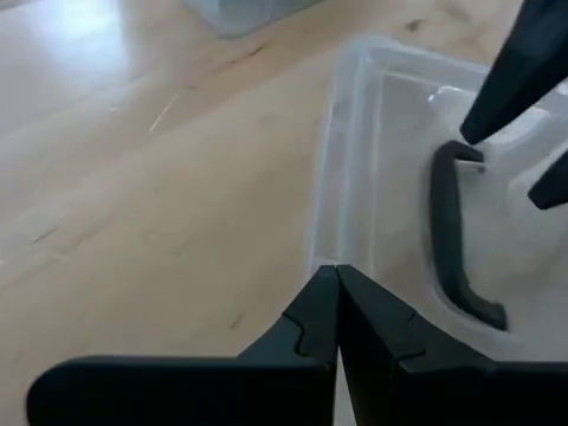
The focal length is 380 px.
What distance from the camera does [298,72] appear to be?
248mm

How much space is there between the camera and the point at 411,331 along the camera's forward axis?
2.58 inches

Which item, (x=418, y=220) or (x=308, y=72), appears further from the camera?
(x=308, y=72)

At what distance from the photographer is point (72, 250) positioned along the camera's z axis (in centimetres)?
17.1

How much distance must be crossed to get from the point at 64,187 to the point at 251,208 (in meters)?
0.089

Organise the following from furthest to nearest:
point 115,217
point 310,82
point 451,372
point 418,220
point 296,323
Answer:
point 310,82
point 418,220
point 115,217
point 296,323
point 451,372

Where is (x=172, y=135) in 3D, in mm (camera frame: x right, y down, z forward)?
(-60, -42, 209)

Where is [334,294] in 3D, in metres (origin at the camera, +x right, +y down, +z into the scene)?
(0.011, 0.018, 0.084)

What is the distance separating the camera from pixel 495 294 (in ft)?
0.629

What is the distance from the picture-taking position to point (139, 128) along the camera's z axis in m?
0.208

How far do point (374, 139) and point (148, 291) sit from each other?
0.152m

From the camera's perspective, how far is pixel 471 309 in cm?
18.3

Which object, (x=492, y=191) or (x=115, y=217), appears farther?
(x=492, y=191)

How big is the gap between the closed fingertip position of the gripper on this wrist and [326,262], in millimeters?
78

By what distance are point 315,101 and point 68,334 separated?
0.179 m

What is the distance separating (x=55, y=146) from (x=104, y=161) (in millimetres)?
26

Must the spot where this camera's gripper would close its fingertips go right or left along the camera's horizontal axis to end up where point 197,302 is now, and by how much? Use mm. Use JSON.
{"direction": "left", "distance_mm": 51}

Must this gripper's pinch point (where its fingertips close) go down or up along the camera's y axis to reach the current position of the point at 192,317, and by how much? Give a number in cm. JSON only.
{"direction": "down", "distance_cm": 2.5}

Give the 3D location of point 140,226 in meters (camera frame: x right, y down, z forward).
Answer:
(-0.067, 0.006, 0.181)

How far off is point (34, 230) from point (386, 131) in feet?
0.635

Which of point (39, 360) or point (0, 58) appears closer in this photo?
point (39, 360)

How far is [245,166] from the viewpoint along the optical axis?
207mm

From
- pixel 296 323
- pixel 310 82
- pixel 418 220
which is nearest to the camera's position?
pixel 296 323

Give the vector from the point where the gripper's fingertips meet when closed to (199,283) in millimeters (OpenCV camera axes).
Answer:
(-51, 11, 63)

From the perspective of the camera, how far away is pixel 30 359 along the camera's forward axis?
0.148 meters

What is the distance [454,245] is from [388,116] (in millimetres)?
93

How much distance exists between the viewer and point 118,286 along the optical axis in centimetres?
16.6
